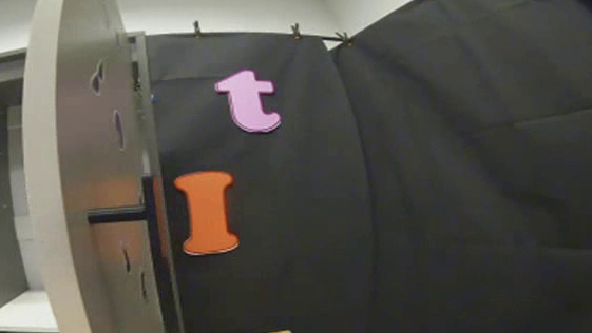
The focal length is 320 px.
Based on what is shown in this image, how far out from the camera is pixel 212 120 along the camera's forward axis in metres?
0.99

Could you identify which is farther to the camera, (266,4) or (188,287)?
(266,4)

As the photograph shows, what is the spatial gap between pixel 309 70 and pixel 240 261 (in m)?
0.83

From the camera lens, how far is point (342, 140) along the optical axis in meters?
1.15

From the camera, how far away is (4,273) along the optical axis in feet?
1.50

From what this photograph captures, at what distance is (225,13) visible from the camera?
1200 millimetres

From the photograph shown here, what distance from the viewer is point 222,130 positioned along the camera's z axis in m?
0.99

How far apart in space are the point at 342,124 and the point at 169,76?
24.56 inches

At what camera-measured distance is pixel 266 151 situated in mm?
1037

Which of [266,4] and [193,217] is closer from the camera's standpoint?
[193,217]

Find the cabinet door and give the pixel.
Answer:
(76, 185)

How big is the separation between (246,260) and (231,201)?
0.22 m

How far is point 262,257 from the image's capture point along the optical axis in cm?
98.4

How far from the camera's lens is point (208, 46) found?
3.389ft

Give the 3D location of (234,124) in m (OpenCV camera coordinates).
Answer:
(-0.188, -0.153, 1.012)

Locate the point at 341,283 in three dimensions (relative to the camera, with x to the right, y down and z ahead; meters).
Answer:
(0.188, 0.457, 1.080)

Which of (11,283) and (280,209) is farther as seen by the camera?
(280,209)

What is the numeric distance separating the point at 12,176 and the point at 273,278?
88.1 cm
